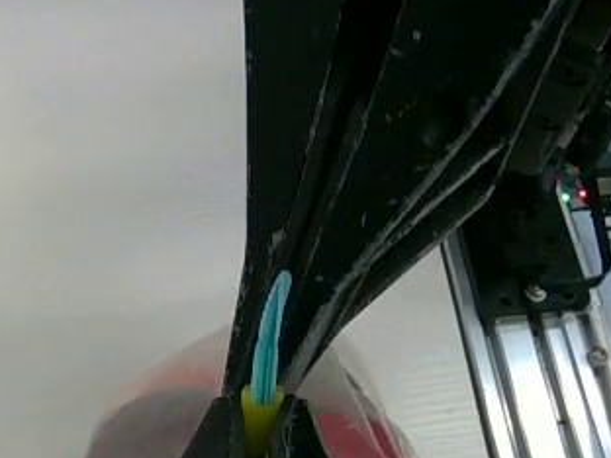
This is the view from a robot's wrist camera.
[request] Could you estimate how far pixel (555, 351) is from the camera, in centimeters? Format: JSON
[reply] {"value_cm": 47.0}
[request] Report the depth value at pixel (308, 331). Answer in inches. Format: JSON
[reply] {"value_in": 5.9}
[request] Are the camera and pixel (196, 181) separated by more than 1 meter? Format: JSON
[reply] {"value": false}
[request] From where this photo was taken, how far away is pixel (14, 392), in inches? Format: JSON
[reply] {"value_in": 16.8}
